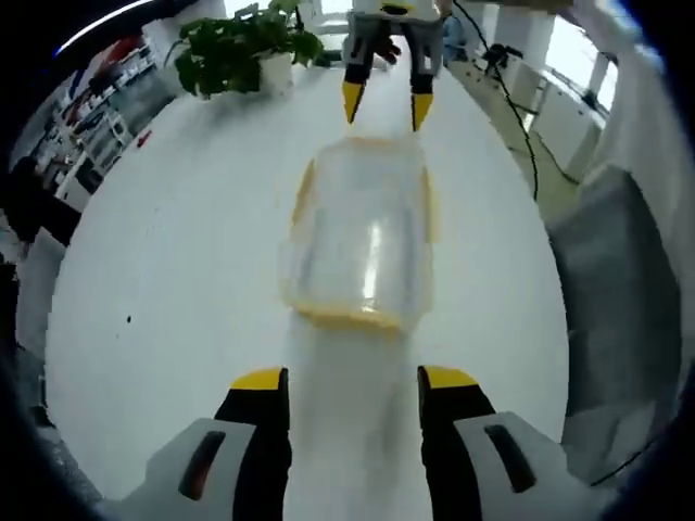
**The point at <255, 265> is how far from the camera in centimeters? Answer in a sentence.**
I'd estimate 23.6cm.

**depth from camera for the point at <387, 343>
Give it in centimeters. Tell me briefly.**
Looks like 20.1cm.

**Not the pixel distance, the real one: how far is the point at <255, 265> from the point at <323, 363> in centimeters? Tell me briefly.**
12.6cm

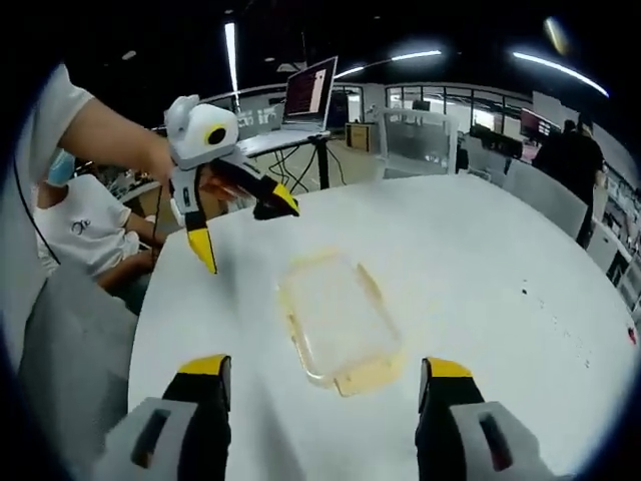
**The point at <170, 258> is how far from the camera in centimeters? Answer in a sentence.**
I'd estimate 35.9cm.

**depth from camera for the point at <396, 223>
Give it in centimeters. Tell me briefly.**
Looks like 39.3cm.

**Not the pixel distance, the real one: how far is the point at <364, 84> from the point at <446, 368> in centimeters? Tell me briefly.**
624.3cm

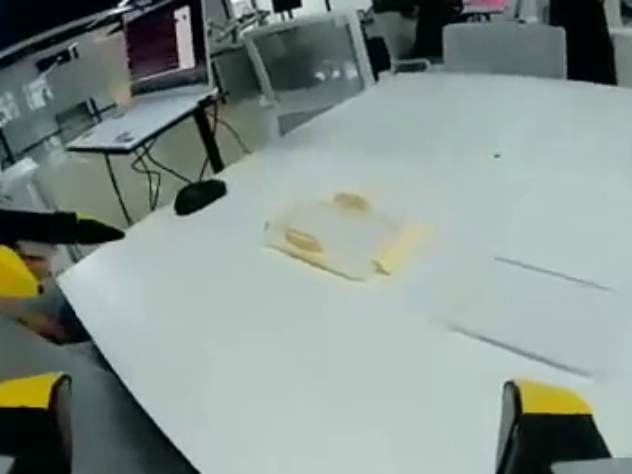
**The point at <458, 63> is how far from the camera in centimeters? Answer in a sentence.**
I'd estimate 111.3cm.

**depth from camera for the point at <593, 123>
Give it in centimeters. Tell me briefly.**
Looks like 58.0cm.

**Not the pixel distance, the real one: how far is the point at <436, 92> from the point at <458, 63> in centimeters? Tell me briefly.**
31.9cm

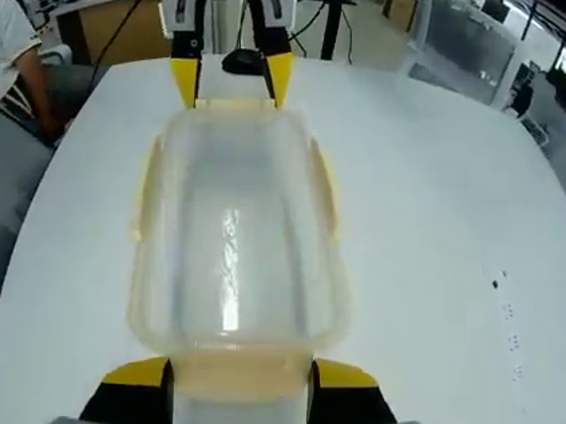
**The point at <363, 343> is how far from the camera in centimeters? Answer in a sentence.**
I'd estimate 22.4cm.

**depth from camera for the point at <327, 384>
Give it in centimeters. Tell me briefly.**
Looks like 8.5cm.

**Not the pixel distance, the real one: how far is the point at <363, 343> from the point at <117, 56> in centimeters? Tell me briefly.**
215.6cm

